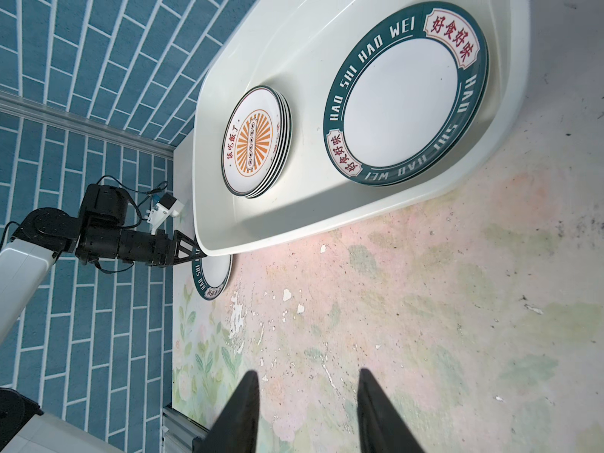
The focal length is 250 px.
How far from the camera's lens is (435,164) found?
27.3cm

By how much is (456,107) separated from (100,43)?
0.640 m

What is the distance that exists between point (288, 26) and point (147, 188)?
2.046ft

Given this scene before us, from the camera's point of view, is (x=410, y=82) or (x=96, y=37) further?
(x=96, y=37)

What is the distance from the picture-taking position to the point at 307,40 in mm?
413

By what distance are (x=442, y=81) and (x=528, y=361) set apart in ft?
0.825

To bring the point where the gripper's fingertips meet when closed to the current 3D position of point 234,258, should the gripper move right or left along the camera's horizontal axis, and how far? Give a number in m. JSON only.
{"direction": "left", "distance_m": 0.136}

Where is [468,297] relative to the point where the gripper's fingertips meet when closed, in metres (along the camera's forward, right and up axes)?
(0.147, 0.158, -0.009)

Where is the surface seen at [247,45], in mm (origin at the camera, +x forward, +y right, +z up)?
(433, -90, 278)

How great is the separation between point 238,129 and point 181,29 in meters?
0.209

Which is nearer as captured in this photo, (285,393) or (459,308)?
(459,308)

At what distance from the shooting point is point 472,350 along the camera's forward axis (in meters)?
0.232

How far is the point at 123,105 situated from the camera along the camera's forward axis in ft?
2.183

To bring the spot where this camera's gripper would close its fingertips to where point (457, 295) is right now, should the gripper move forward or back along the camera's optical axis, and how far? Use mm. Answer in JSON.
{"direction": "forward", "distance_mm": 153}

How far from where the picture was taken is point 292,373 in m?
0.380

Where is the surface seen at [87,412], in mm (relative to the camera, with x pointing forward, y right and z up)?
(586, -506, -409)

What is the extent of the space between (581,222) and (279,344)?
375mm

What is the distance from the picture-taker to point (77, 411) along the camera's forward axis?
575 millimetres

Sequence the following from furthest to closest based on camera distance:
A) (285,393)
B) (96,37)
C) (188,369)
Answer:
1. (188,369)
2. (96,37)
3. (285,393)

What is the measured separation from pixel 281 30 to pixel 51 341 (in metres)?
0.770

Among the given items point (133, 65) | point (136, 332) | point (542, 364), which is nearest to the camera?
point (542, 364)

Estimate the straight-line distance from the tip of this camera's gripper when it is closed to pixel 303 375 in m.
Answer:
0.311

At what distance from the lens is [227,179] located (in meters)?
0.493

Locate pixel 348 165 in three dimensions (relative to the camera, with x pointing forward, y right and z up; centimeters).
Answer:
(32.0, 5.9, 7.0)

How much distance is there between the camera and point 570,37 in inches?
8.33

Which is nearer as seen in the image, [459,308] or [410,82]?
[459,308]

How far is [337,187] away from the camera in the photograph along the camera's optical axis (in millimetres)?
355
